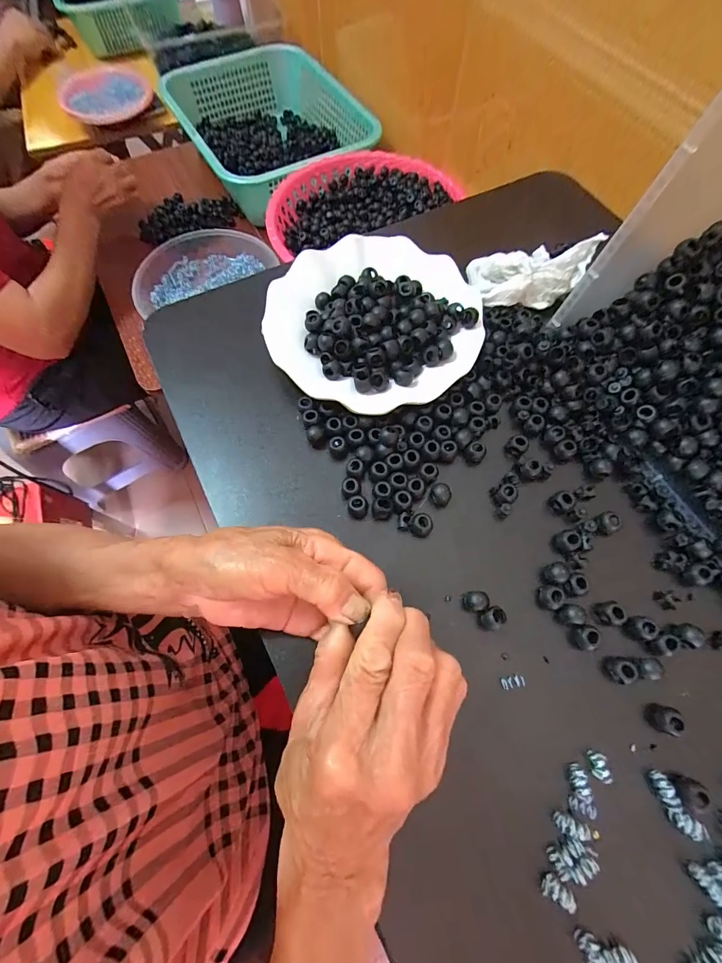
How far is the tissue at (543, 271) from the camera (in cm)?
34.1
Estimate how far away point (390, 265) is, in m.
0.32
